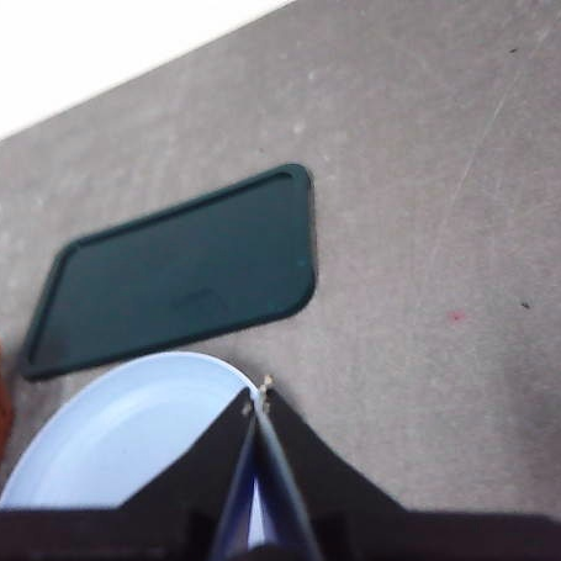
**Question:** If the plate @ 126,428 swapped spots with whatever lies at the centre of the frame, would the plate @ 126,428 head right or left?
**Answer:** Right

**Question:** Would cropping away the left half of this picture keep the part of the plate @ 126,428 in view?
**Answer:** No

